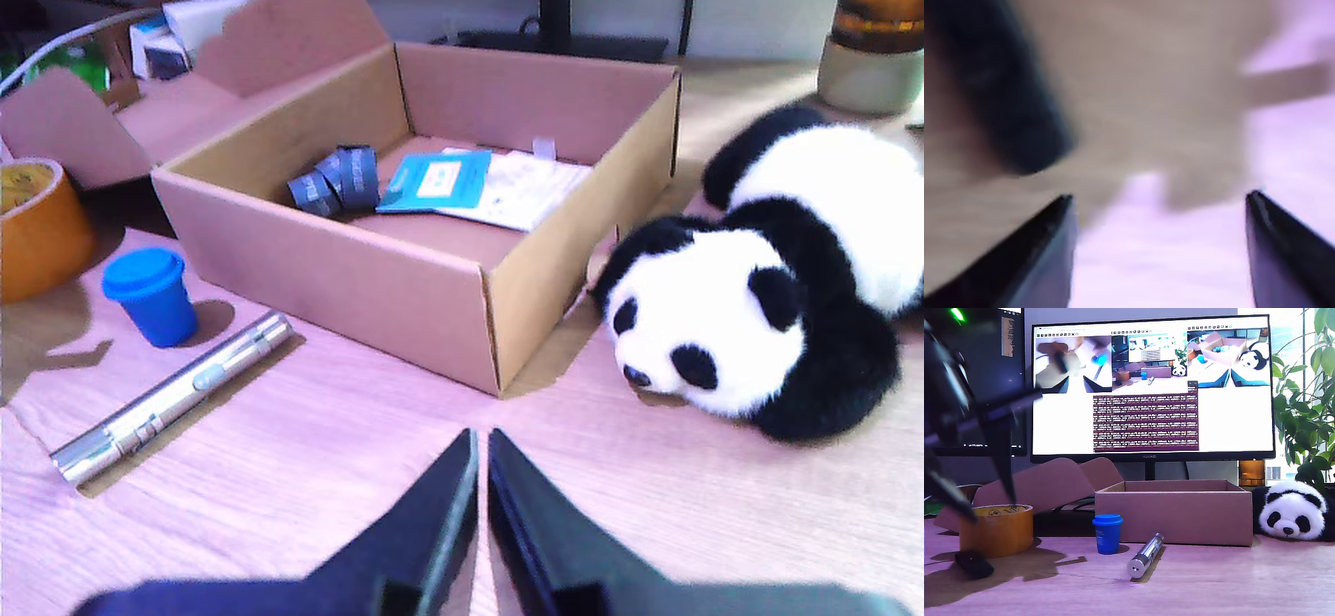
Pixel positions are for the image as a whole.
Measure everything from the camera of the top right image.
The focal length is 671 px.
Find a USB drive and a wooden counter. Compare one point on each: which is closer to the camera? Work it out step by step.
USB drive: at (978, 43), depth ≈ 16.7 cm
Wooden counter: at (1142, 298), depth ≈ 20.3 cm
Depths: 16.7 < 20.3
Closer: USB drive
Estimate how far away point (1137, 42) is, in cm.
19.6
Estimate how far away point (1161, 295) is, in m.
0.206
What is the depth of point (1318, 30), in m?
0.219
